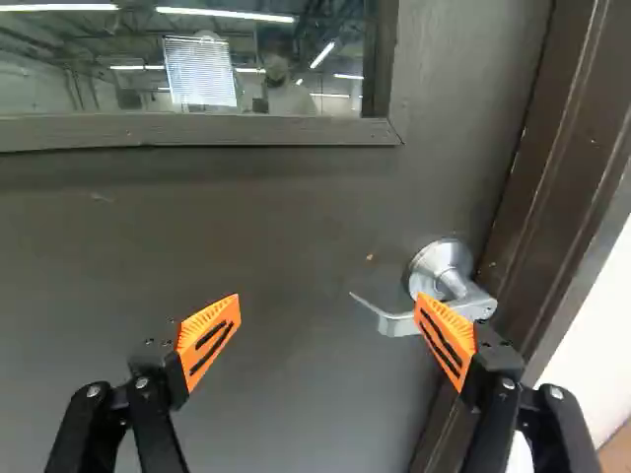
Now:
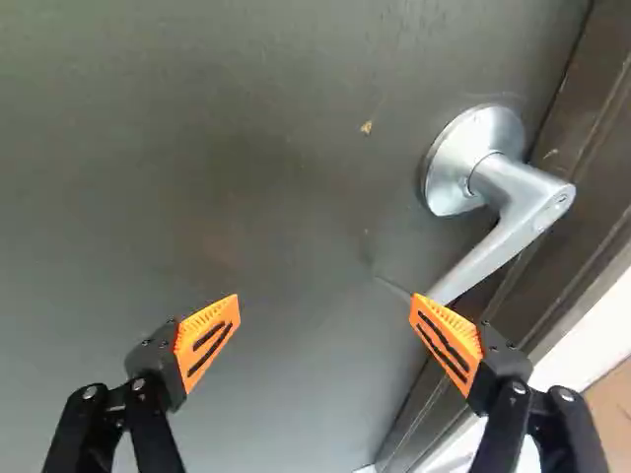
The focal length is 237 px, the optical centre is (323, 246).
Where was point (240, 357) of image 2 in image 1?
[273, 403]
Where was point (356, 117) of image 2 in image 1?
[364, 250]
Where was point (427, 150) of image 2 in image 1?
[409, 261]
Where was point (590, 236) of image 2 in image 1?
[524, 322]
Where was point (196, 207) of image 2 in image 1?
[267, 300]
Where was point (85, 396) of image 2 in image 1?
on the gripper
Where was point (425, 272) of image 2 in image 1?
[415, 339]
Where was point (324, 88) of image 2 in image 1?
[347, 239]
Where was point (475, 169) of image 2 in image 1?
[440, 278]
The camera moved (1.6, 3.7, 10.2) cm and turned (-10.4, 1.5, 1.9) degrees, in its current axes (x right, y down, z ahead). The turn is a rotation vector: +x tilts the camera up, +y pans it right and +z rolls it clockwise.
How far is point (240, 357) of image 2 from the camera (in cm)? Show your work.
Same point in image 1: (273, 403)
Lens distortion: small
Without the rotation = (273, 403) rotated by (10.4, -1.5, -1.9) degrees = (276, 349)
Parallax in x = 276 - 240 = 36 px
Pixels from centre = 276 - 323 = -47 px
Depth = (focal length × move right - pixels from centre × move ahead) / parallax = (237 × 1.6 - (-47) × 10.2) / 36 = (379.2 - (-479.4)) / 36 = 858.6 / 36 = 23.9 cm
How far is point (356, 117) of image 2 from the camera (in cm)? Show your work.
Same point in image 1: (364, 250)
Lens distortion: small
Without the rotation = (364, 250) rotated by (10.4, -1.5, -1.9) degrees = (358, 205)
Parallax in y = 205 - 117 = 88 px
Pixels from centre = 205 - 246 = -41 px
Depth = (focal length × move down - pixels from centre × move ahead) / parallax = (237 × 3.7 - (-41) × 10.2) / 88 = (876.9 - (-418.2)) / 88 = 1295.1 / 88 = 14.7 cm
